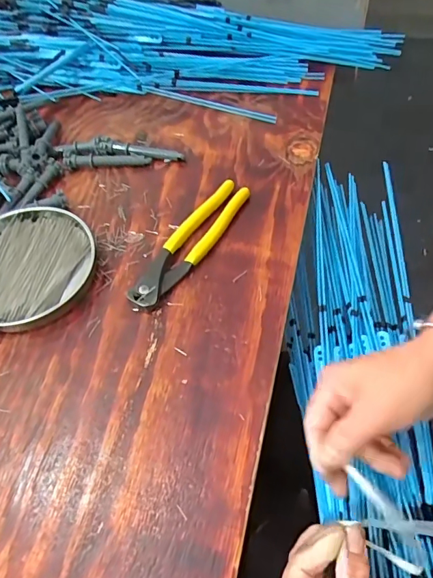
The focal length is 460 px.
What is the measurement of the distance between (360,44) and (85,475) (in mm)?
585

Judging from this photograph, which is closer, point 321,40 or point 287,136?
point 287,136

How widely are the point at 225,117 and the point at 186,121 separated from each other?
0.159 feet

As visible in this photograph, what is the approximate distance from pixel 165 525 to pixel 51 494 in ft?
0.29

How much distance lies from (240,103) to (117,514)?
0.46 meters

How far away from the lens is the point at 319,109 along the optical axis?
544 millimetres

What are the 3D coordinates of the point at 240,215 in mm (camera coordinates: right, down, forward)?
(24, -74, 464)

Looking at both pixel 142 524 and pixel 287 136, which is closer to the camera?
pixel 142 524

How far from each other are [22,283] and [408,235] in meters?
1.15

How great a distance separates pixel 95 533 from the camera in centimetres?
31.3

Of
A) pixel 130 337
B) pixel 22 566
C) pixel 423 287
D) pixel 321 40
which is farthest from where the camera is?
pixel 423 287

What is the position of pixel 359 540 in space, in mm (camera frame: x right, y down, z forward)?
(96, 168, 306)

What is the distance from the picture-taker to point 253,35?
58.2 centimetres

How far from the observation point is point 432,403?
0.29 m

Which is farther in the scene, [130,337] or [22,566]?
[130,337]

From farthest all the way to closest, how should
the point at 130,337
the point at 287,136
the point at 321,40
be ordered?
the point at 321,40 > the point at 287,136 > the point at 130,337

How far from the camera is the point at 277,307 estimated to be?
1.322ft

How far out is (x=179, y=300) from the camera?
412 mm

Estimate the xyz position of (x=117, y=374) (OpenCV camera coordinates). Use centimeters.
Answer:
(-8.1, 7.1, 37.8)

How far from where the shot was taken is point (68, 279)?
41.8 cm

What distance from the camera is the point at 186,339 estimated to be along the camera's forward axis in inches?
15.33

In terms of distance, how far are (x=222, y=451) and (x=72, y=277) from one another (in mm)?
206

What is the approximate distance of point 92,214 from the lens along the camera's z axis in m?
0.47
